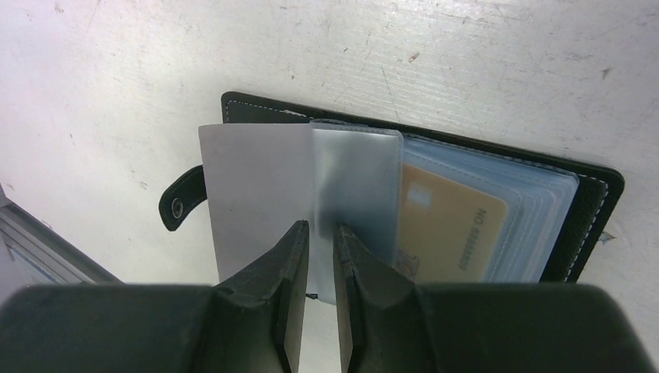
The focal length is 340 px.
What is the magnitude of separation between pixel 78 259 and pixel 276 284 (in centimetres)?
41.5

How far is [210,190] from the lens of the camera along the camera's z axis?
0.15 metres

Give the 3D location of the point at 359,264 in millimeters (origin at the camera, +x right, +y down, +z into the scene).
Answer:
(9, 22, 92)

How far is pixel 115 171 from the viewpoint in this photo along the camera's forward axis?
0.25m

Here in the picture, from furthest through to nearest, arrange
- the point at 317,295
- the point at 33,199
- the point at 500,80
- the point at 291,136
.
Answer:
the point at 33,199 > the point at 317,295 > the point at 291,136 > the point at 500,80

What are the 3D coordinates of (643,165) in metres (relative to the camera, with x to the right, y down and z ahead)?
(0.092, -0.006, 0.097)

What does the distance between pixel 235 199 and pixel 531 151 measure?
0.12 meters

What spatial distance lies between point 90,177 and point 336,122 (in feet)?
0.80

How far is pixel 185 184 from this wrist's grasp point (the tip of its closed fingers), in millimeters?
70

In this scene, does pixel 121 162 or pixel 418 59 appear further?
pixel 121 162

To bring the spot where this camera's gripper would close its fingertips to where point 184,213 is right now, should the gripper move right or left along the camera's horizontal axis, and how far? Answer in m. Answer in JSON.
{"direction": "left", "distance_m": 0.067}

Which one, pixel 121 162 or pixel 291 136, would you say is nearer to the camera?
pixel 291 136

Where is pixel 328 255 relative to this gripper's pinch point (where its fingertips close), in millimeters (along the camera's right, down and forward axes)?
(4, 14, 7)

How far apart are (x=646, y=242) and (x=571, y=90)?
5.3cm

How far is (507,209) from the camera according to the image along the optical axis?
10.7 centimetres

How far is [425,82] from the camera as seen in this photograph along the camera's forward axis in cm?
11.8

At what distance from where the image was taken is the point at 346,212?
142 millimetres

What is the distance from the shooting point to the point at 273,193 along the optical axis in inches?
5.94

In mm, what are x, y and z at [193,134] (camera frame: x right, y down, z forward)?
(-76, -29, 191)

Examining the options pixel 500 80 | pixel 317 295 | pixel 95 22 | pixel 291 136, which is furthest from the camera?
pixel 95 22

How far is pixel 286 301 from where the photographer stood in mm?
69

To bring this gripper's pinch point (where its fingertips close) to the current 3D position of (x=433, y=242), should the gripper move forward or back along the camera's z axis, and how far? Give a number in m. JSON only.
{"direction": "back", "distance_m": 0.022}

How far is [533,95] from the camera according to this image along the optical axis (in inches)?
4.08

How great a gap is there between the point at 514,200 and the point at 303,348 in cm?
17.0

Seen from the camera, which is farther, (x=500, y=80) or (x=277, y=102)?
(x=277, y=102)

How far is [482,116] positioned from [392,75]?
34 mm

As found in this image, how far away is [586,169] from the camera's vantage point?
10.3 cm
